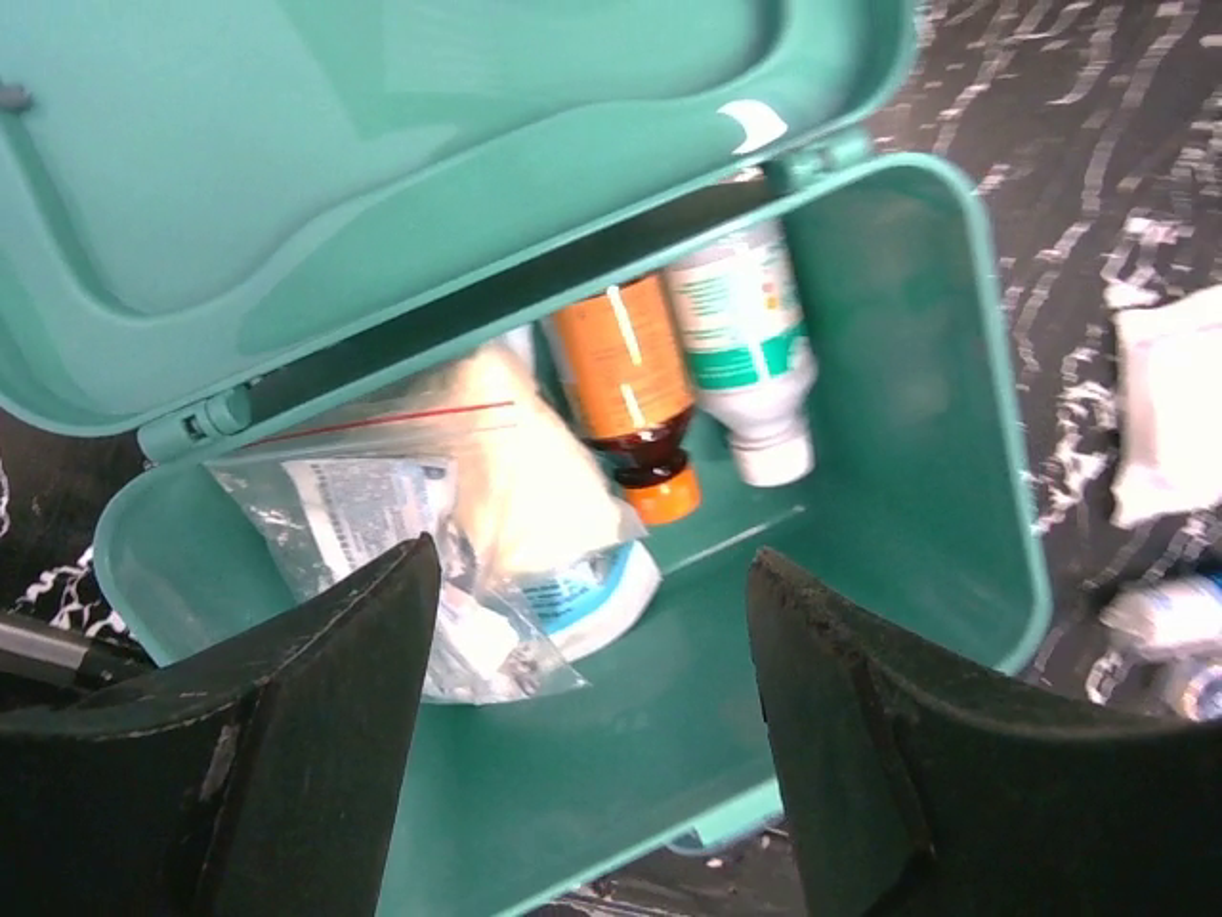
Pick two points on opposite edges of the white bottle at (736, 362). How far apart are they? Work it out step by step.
Actual size ≈ 4.2 cm
Edge pixels: (691, 374), (808, 344)
Apparent size = √((808 - 691)² + (374 - 344)²) = 121 px
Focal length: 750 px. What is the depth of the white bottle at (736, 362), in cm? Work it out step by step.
Distance from the camera = focal length × actual size / apparent size = 750 × 4.2 / 121 = 26.0 cm
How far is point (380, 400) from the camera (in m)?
0.22
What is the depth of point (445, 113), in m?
0.18
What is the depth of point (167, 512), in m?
0.17
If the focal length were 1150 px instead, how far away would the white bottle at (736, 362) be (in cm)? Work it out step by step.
Distance from the camera = focal length × actual size / apparent size = 1150 × 4.2 / 121 = 39.9 cm
